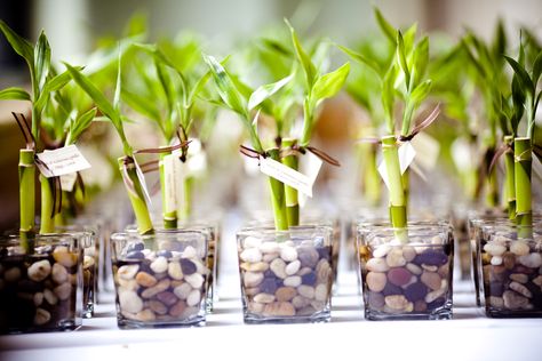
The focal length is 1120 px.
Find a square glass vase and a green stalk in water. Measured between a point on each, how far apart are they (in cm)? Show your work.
Square glass vase: at (160, 278), depth ≈ 79.8 cm
Green stalk in water: at (26, 195), depth ≈ 81.8 cm
Difference in the image plane ≈ 11.5 cm
Depth difference = 81.8 − 79.8 = 2.0 cm
Straight-line distance = √(difference in the image plane² + depth difference²) = √(11.5² + 2.0²) = 11.7 cm
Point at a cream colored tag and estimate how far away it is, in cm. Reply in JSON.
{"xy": [62, 161], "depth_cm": 82.7}
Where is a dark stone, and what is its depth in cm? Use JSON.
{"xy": [431, 258], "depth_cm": 80.8}
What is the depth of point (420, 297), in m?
0.812
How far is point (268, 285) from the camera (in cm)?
80.8
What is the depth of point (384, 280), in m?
0.808
